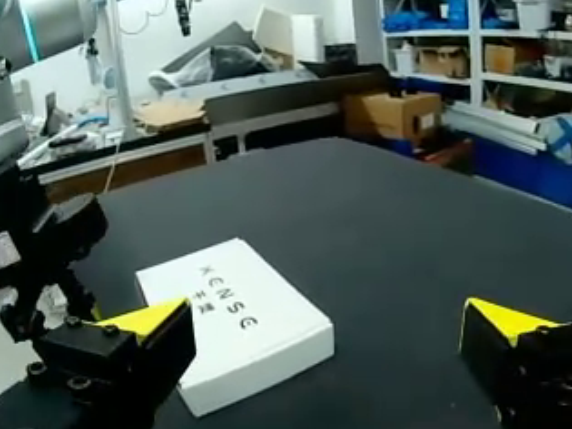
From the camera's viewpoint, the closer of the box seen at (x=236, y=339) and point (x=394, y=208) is the box seen at (x=236, y=339).
